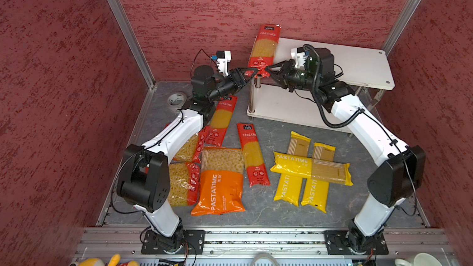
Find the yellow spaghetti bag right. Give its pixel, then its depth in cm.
(315, 192), 84.7 cm
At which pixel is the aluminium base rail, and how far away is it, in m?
(226, 251), 0.741 m
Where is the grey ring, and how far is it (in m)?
(264, 254), 0.745 m
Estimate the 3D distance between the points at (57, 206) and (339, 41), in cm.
122.3
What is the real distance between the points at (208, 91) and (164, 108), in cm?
54.5
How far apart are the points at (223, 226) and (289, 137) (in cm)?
44.6
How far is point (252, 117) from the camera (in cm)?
104.9
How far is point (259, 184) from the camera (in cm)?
86.6
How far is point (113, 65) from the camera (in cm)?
93.3
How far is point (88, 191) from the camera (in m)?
0.79
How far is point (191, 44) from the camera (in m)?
1.07
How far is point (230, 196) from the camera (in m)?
0.81
